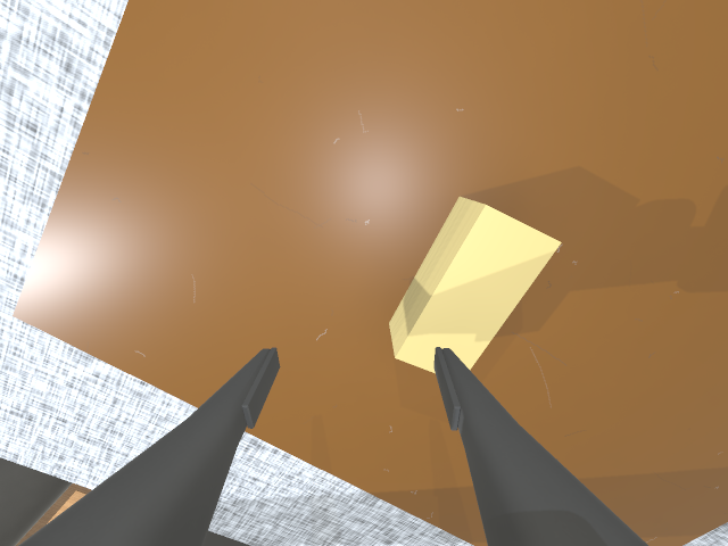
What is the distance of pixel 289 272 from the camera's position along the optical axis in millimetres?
170

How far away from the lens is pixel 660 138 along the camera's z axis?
14.5 cm

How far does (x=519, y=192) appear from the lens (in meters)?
0.15

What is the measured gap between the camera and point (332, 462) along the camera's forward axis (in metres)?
0.23

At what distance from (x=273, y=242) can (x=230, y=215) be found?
0.03m

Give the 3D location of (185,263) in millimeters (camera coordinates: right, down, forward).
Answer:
(-105, -6, 168)

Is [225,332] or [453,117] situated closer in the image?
[453,117]

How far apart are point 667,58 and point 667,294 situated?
0.13 m

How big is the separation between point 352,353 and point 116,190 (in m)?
0.16

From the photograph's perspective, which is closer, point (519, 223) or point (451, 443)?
point (519, 223)

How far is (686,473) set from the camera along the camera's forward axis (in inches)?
9.26

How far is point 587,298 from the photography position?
17.7 cm

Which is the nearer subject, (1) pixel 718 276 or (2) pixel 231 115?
(2) pixel 231 115

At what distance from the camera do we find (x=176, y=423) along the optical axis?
0.698 ft

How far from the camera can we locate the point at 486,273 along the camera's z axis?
5.23 inches

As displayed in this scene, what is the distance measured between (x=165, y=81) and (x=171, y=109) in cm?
1.2

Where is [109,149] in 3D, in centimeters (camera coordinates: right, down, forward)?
(-13.1, -6.4, 14.6)
